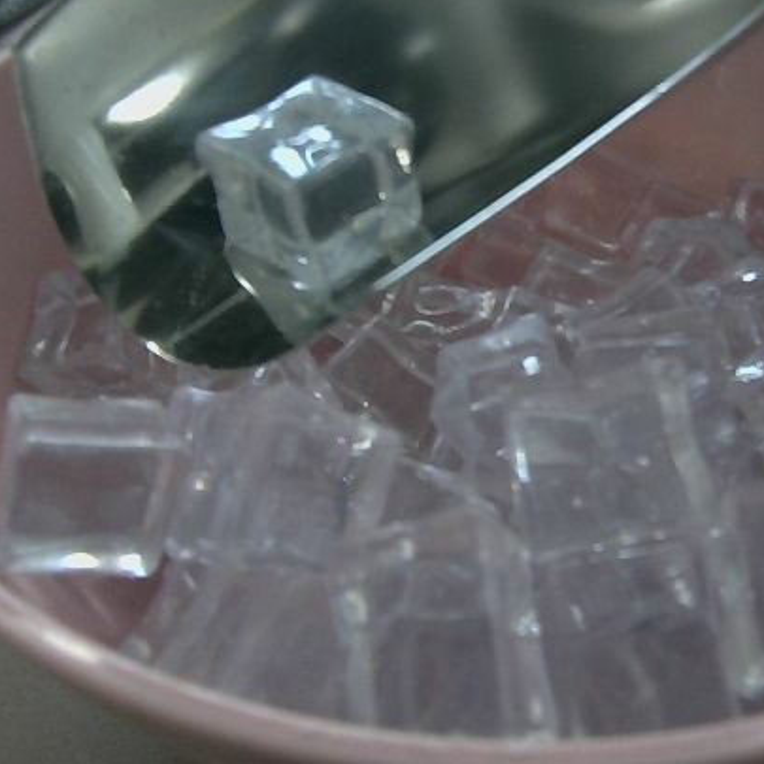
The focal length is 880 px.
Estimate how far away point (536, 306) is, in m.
0.19
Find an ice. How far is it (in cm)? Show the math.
Pixel: (317, 197)
Edges: (227, 248), (410, 155)
Span in the image = sqrt((410 - 227)**2 + (248 - 155)**2) = 205 px
Physical span ~ 3.3 cm
Depth = focal length * physical span / span in the image = 880 * 3.3 / 205 = 14.2 cm
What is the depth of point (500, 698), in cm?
9.9
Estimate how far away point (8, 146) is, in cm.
16.1
